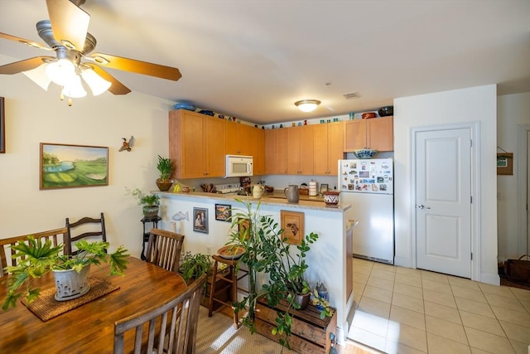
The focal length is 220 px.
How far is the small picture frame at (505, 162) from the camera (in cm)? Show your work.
Edges: (504, 152), (504, 175)
Physical span ~ 33.5 cm
Apparent span = 175 - 152 = 23 px
Distance from the camera = focal length * physical span / apparent span = 220 * 33.5 / 23 = 320.4 cm
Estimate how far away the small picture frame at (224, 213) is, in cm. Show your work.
Edges: (223, 204), (223, 221)
Physical span ~ 20.4 cm
Apparent span = 221 - 204 = 17 px
Distance from the camera = focal length * physical span / apparent span = 220 * 20.4 / 17 = 264.0 cm
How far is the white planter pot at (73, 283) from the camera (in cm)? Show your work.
Edges: (54, 283), (89, 283)
Physical span ~ 19.4 cm
Apparent span = 89 - 54 = 35 px
Distance from the camera = focal length * physical span / apparent span = 220 * 19.4 / 35 = 121.9 cm
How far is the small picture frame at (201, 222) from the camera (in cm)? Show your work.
Edges: (200, 207), (200, 232)
Physical span ~ 31.7 cm
Apparent span = 232 - 207 = 25 px
Distance from the camera = focal length * physical span / apparent span = 220 * 31.7 / 25 = 279.0 cm
